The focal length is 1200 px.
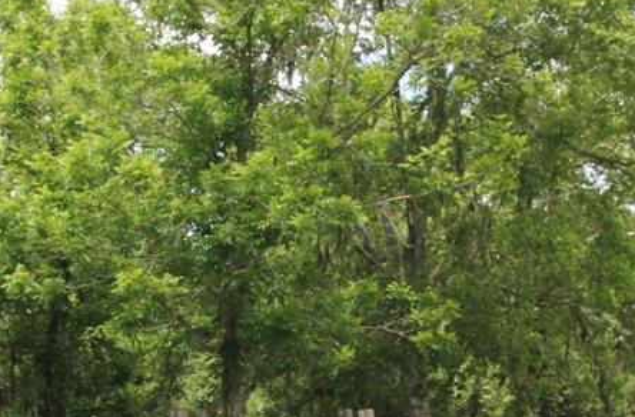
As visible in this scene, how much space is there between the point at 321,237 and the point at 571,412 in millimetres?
14370

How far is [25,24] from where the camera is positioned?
18984 mm

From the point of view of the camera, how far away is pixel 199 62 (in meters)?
16.3

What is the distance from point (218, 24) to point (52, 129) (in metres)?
3.78

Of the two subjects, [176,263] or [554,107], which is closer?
[176,263]

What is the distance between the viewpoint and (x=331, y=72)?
18164 millimetres

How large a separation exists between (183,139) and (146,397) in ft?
28.0

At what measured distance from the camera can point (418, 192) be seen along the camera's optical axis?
18.3 m

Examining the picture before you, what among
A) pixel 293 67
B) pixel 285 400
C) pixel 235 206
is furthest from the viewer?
pixel 285 400

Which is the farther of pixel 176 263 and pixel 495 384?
pixel 495 384

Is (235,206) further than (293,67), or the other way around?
(293,67)

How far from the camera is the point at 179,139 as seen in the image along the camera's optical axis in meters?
16.1

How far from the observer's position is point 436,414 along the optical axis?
2382 cm

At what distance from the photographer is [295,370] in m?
20.1

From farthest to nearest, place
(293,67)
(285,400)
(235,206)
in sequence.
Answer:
(285,400)
(293,67)
(235,206)

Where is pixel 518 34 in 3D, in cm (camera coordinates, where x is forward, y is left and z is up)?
(1923, -320, 277)

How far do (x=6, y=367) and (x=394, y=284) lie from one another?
29.7ft

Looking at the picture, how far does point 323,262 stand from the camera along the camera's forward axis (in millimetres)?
20140

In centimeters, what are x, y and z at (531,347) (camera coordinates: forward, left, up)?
(2261, -401, -262)

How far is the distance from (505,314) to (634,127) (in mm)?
4042

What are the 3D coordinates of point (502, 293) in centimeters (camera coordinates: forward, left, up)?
(2168, -334, -153)

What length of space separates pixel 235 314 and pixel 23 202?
3265mm

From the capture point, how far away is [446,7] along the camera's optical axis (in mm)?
17798
